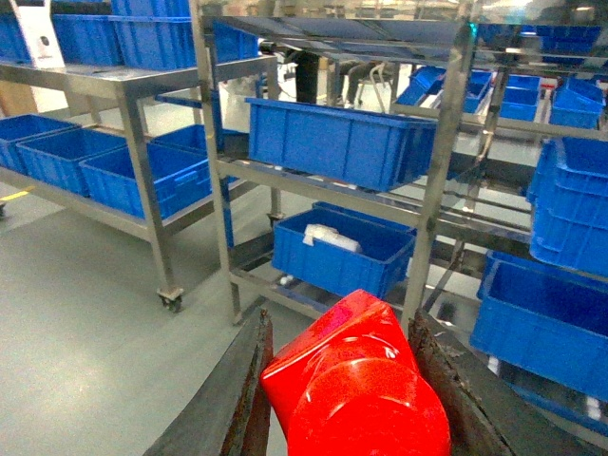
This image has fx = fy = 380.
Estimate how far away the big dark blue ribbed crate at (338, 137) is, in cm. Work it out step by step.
Actual span ≈ 17.3 cm
Opposite edges: (333, 177), (342, 109)
Span in the image = sqrt((342 - 333)^2 + (177 - 109)^2) = 69 px
Distance = focal length * actual span / span in the image = 380 * 17.3 / 69 = 95.3 cm
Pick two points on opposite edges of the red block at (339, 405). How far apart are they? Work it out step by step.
Actual span ≈ 3.0 cm
Opposite edges: (285, 434), (416, 366)
Span in the image = sqrt((416 - 285)^2 + (434 - 366)^2) = 148 px
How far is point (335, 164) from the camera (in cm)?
99.3
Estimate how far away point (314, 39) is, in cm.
111.9
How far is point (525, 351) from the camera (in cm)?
100.1
